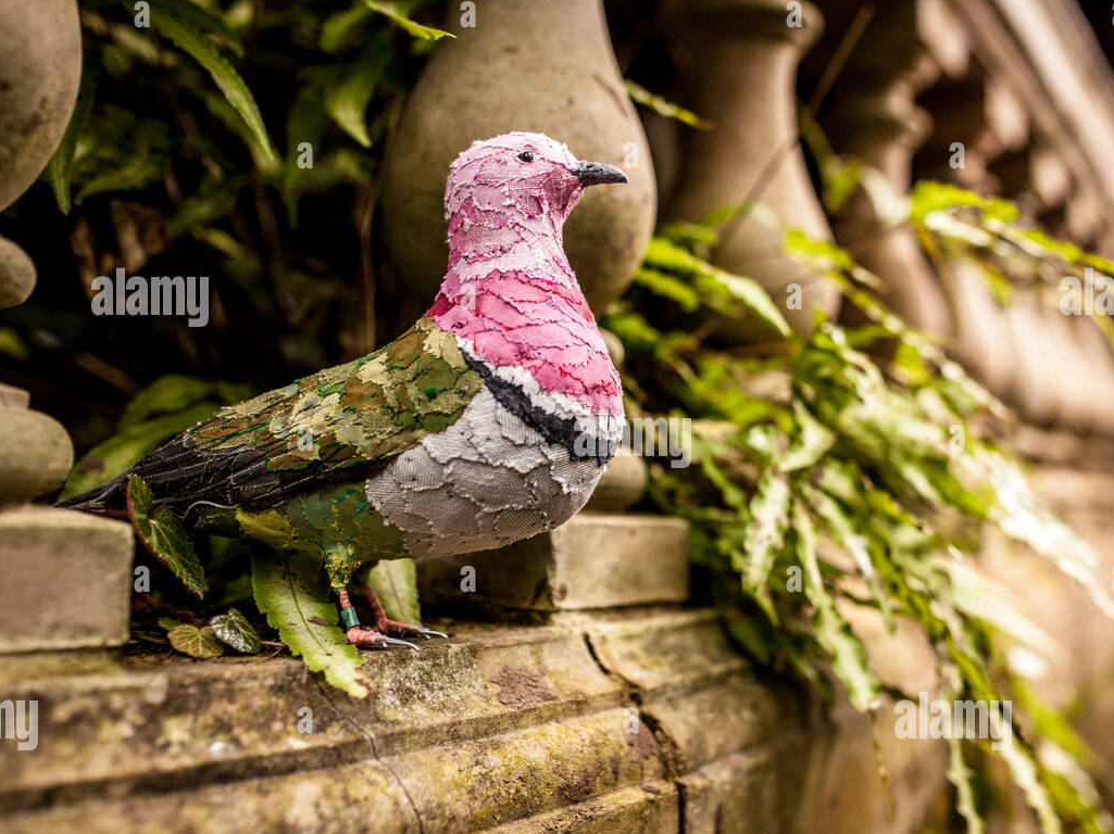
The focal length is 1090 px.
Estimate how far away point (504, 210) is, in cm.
50.2
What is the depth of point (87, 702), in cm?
42.5
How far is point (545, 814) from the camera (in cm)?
51.8
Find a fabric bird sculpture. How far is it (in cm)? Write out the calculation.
Location: (424, 404)
Opposite edges: (266, 544), (623, 180)
Size in the image = √((623 - 266)² + (544 - 180)²) = 510 px
Real size ≈ 22.7 cm
Distance = focal length · real size / size in the image = 1090 · 22.7 / 510 = 48.5 cm
